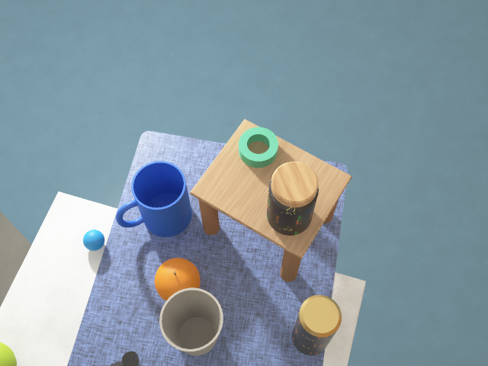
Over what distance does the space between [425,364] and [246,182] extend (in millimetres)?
974

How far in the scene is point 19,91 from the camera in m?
1.896

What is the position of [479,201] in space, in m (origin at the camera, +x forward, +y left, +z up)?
(1.716, -0.700, -0.055)

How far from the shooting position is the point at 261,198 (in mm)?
787

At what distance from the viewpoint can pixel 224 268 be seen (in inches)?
34.80

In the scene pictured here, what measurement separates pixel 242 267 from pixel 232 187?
0.153 m

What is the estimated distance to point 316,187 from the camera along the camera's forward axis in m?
0.680

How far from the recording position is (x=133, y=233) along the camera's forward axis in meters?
0.909

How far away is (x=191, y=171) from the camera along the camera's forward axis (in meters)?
0.958

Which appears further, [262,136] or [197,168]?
[197,168]

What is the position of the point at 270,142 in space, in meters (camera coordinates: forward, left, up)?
(0.804, -0.037, 0.056)

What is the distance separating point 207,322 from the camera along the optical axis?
843 millimetres

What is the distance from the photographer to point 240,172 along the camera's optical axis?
80.5 centimetres

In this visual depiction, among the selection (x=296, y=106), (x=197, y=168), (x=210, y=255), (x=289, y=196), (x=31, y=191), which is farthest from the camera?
(x=296, y=106)

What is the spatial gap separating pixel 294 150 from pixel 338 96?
3.661 feet

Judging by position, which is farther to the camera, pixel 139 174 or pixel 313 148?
pixel 313 148

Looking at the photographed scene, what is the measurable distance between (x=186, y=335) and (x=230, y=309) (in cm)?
7.4

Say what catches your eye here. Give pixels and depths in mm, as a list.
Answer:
- mug (159, 192): 929 mm
- cup (191, 321): 844 mm
